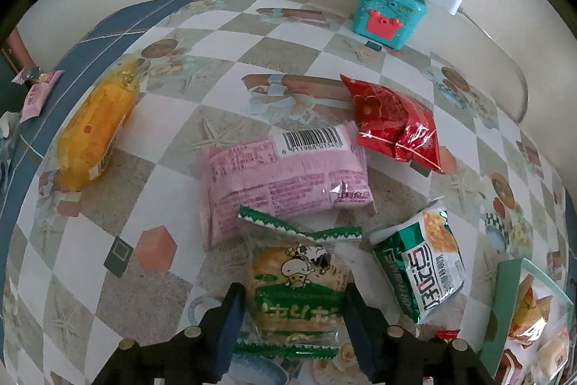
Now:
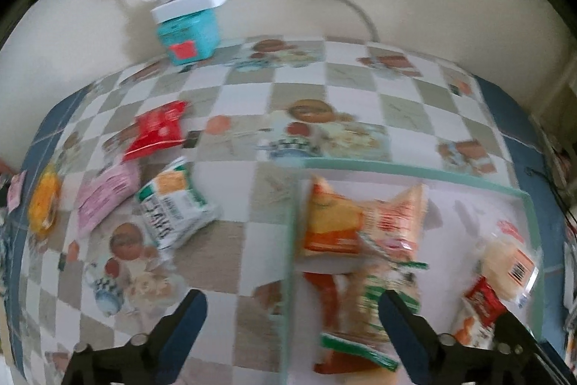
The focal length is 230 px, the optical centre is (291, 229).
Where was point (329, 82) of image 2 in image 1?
[507, 162]
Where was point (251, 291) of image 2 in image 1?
hidden
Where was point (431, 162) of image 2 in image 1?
[543, 267]
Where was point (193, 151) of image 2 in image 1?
[426, 182]
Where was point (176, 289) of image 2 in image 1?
hidden
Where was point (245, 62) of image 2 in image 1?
[443, 87]
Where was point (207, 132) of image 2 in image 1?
hidden
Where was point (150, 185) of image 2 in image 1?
[417, 223]
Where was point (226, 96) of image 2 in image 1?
[442, 124]
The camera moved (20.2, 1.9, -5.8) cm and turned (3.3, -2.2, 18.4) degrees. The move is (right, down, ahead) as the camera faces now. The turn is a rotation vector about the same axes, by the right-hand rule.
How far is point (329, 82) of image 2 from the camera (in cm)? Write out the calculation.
In image 1: (507, 162)
Lens distortion: too large to triangulate
Depth ≈ 24.2 cm
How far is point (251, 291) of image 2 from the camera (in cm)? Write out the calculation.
In image 1: hidden, so can't triangulate
Depth ≈ 17.6 cm
